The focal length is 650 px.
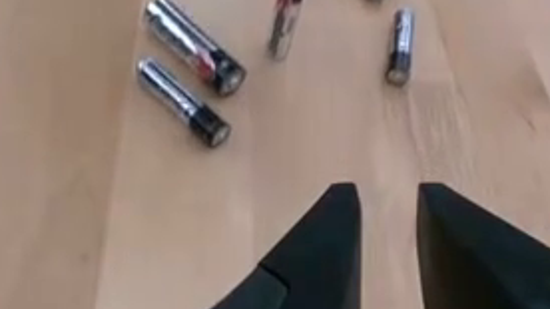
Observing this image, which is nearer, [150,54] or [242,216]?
[242,216]

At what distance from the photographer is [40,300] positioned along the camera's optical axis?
0.194 m

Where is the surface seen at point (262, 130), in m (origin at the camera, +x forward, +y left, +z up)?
(0.248, 0.005, 0.009)

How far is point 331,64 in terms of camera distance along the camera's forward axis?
0.912 ft

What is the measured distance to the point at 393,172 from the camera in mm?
247

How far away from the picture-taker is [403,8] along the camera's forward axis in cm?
30.0

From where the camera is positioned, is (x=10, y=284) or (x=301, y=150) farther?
(x=301, y=150)

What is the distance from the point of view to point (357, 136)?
25.5cm

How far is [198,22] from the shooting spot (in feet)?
0.912

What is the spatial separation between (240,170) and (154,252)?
4.3 centimetres

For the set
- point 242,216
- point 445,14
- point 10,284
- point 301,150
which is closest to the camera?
point 10,284

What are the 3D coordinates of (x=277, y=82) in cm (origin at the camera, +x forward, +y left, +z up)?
(26.5, -0.2, 3.0)

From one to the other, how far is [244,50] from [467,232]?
0.200 m

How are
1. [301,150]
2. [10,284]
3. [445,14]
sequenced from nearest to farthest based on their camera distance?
[10,284] → [301,150] → [445,14]

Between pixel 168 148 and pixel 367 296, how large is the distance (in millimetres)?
86

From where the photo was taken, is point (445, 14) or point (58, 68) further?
point (445, 14)

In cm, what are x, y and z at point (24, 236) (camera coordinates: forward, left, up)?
(20.4, 7.5, -2.4)

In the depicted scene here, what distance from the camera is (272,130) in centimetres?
24.9

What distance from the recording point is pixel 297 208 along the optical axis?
229 mm

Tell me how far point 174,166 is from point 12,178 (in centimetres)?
5.1

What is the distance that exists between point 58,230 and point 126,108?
2.13 inches

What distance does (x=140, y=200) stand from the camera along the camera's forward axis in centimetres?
21.9

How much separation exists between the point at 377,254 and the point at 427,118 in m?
0.073
